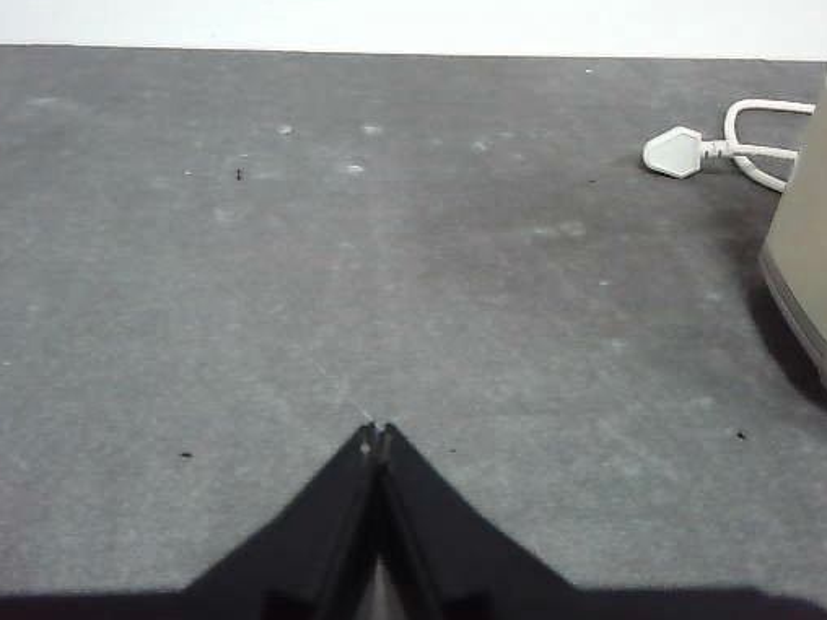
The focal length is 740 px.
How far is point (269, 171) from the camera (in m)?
0.484
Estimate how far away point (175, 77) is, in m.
0.628
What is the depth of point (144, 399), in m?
0.299
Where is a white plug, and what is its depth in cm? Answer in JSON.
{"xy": [674, 150], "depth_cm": 50.4}
